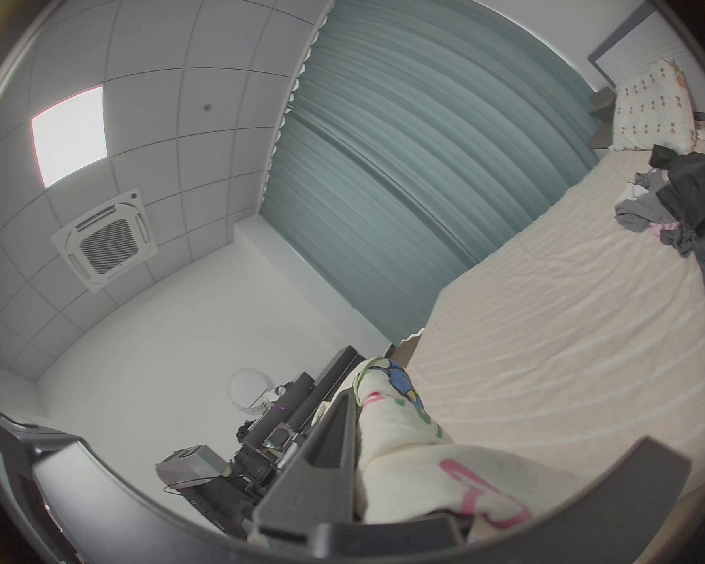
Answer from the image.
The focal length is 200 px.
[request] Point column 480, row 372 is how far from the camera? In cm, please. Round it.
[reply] about 61 centimetres
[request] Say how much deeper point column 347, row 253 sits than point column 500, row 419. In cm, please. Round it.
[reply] about 203 centimetres
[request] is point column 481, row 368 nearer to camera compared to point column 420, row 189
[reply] yes
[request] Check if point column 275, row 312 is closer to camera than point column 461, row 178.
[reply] no
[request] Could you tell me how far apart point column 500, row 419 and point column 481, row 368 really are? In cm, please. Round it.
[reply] about 24 centimetres
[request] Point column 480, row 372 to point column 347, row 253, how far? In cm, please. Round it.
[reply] about 200 centimetres
